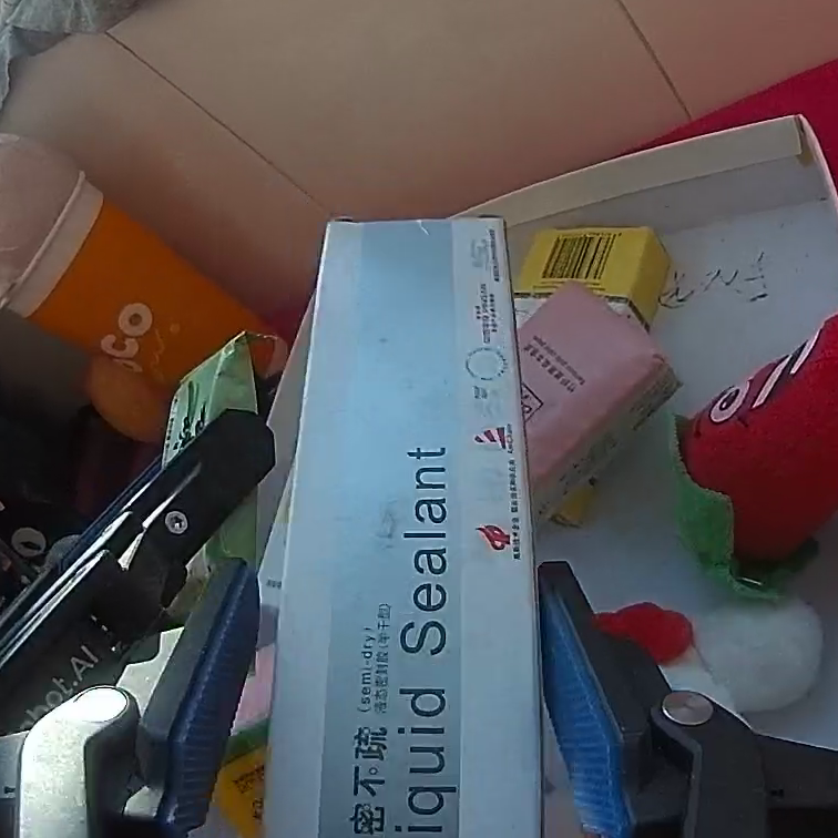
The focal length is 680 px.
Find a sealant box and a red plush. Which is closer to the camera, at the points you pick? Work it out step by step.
Sealant box: at (399, 813), depth: about 7.9 cm
Red plush: at (787, 442), depth: about 13.8 cm
Compare the depths: 7.9 < 13.8
Closer: sealant box
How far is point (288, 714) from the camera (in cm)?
8.8
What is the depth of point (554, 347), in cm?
20.9
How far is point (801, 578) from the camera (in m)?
0.166
